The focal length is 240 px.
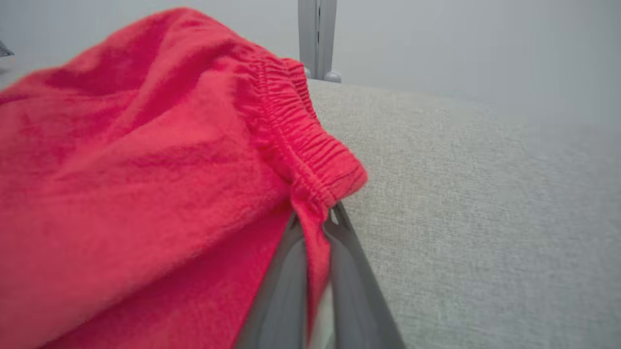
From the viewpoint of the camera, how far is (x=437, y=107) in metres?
0.24

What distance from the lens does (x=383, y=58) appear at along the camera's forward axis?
506mm

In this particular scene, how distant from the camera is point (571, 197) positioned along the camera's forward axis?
0.548 feet

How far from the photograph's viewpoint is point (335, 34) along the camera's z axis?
0.49 m

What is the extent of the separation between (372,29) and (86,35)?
747 mm

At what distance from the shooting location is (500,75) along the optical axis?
47.2cm

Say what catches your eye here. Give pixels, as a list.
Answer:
- garment (146, 170)
- waistband (301, 141)

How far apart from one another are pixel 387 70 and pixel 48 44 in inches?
37.71

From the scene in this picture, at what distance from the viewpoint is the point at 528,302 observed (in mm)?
119

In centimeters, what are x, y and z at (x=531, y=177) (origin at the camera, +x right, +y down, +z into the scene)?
(17.0, 0.3, 17.8)

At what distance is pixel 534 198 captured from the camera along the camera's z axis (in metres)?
0.17

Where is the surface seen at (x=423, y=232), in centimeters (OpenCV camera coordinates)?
(6.8, 3.6, 14.3)

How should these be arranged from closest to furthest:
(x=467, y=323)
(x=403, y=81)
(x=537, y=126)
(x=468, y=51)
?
(x=467, y=323)
(x=537, y=126)
(x=468, y=51)
(x=403, y=81)

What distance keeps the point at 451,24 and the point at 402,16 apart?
0.09 metres

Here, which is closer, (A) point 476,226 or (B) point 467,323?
(B) point 467,323

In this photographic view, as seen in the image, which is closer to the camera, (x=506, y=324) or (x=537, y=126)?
(x=506, y=324)

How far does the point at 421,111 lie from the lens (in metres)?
0.24

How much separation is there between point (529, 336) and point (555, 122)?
23.3 centimetres
